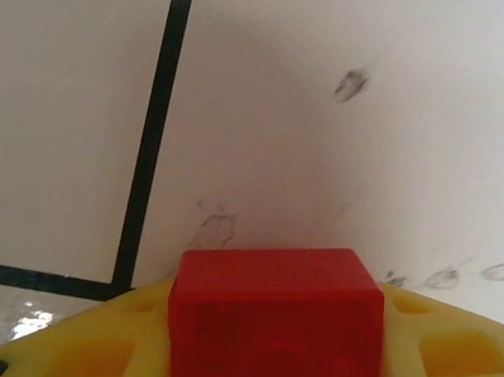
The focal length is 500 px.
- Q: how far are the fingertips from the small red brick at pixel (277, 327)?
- 0.021 meters
